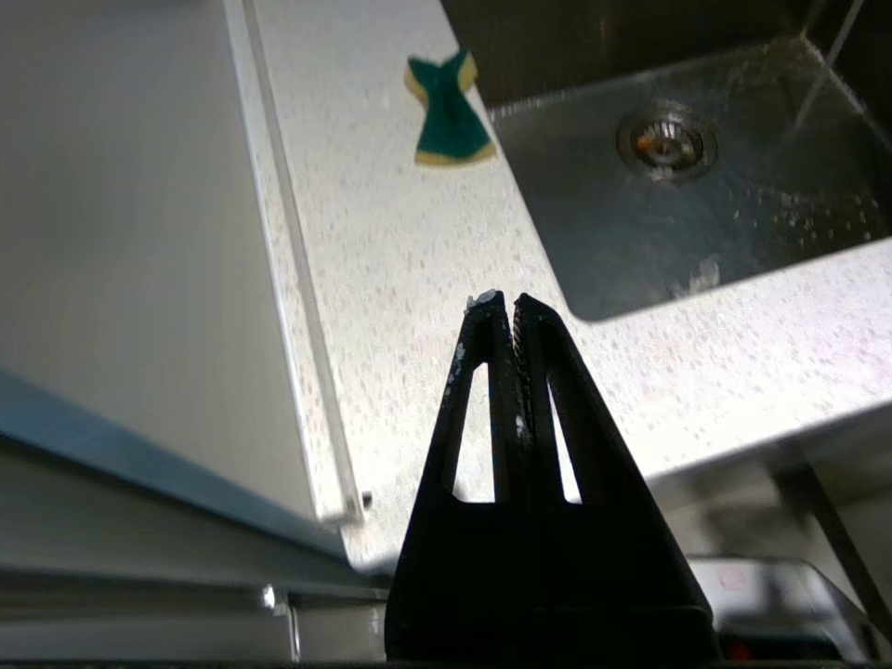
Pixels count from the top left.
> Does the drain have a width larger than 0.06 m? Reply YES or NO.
YES
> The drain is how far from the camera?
around 0.715 m
